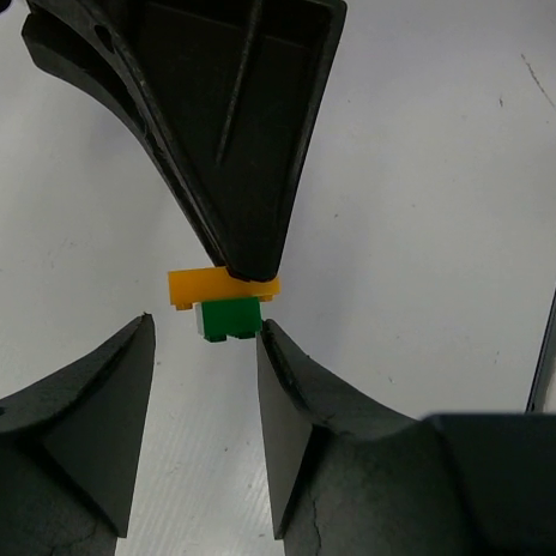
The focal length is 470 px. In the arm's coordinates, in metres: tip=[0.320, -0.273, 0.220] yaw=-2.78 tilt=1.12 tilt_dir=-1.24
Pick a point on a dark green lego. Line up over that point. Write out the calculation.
Dark green lego: at (236, 316)
Going straight down, the gripper lands at: (203, 327)
Error right in the picture ≈ 0.009 m
Error up in the picture ≈ 0.001 m
Picture right, in the arm's axes = (cos(yaw), sin(yaw)) = (cos(-2.78), sin(-2.78)) = (-0.935, -0.354)
Picture up, in the arm's axes = (-sin(yaw), cos(yaw)) = (0.354, -0.935)
Move = error right × picture right + error up × picture up = 0.009 × (-0.935, -0.354) + 0.001 × (0.354, -0.935) = (-0.008, -0.004) m
Goal = tip + move = (0.320, -0.273) + (-0.008, -0.004) = (0.312, -0.277) m
Length of the move = √((-0.008)² + (-0.004)²) = 0.009 m
Already lined up (within 0.02 m)? 0.009 < 0.02, so yes
